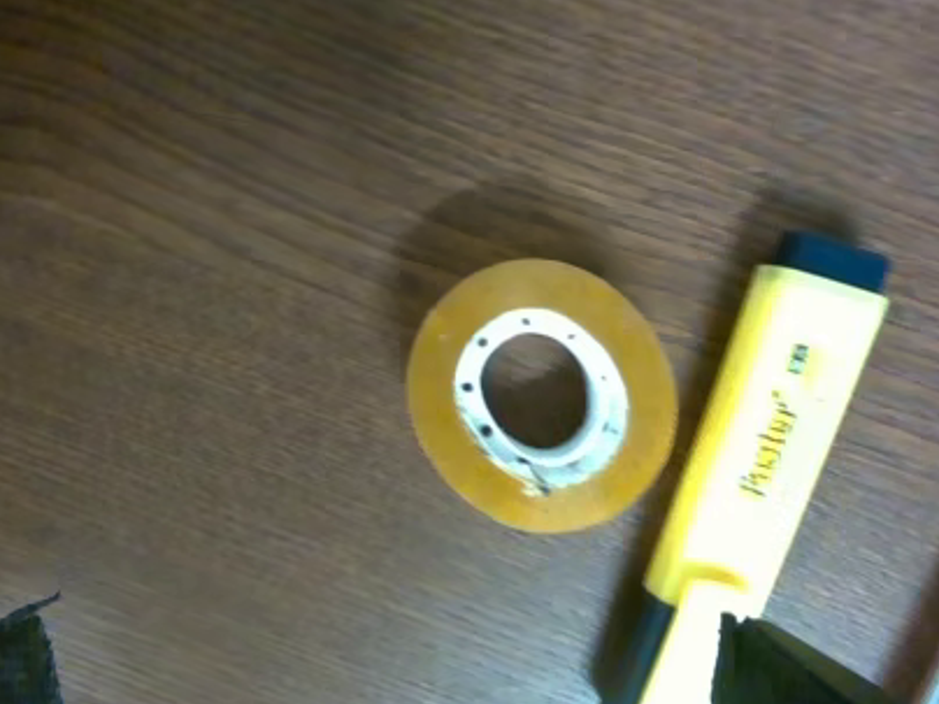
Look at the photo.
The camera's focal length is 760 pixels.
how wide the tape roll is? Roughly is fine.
around 6cm
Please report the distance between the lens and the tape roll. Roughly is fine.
around 16cm
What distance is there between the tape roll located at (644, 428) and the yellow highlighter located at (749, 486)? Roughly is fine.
around 3cm
